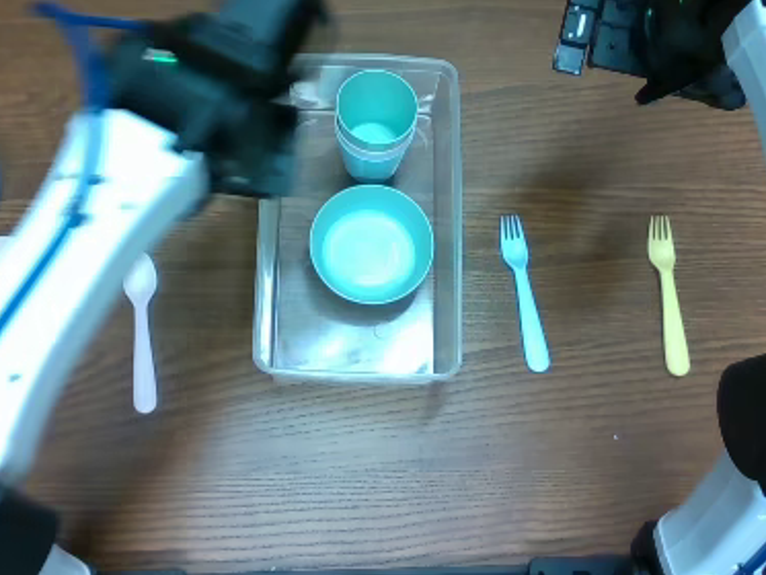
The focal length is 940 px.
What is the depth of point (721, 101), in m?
0.689
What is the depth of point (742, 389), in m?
0.506
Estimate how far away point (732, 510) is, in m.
0.577
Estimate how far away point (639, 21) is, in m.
0.653
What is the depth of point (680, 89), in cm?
67.6
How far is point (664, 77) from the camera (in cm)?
67.1
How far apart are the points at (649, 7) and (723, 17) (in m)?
0.125
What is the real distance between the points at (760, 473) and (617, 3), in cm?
34.2
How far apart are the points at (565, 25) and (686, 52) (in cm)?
9.9
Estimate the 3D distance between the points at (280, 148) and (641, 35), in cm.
26.3
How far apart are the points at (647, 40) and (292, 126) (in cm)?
25.1
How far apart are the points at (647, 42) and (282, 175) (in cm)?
26.8
